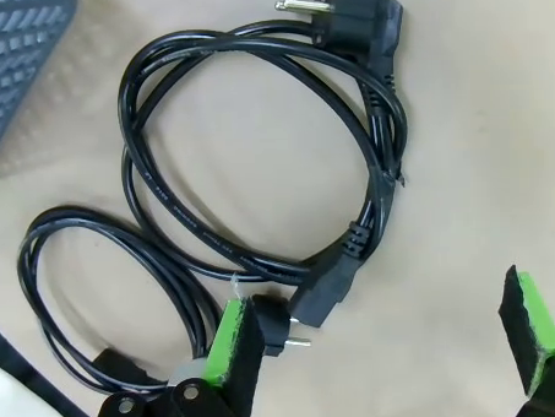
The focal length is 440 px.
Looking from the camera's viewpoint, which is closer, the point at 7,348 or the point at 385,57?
the point at 385,57

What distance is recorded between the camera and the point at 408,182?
0.23 meters

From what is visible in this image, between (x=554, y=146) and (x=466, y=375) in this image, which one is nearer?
(x=554, y=146)

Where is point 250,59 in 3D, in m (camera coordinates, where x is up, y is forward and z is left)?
(0.075, 0.216, 0.014)

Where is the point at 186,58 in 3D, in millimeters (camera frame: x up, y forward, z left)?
(75, 214, 47)

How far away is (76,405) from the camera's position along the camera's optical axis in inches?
15.52

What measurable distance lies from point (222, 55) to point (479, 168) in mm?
146

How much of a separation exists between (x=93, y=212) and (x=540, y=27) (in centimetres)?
27.8

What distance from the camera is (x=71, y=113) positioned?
253 millimetres

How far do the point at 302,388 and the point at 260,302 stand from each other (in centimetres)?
9.6

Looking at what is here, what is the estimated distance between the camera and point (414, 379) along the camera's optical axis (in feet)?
0.92

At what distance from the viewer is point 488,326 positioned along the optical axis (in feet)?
0.83

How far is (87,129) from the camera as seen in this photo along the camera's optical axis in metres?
0.26

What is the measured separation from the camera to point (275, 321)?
248 millimetres

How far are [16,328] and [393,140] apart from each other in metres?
0.37

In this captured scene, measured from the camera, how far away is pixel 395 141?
206mm

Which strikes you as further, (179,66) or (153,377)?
(153,377)
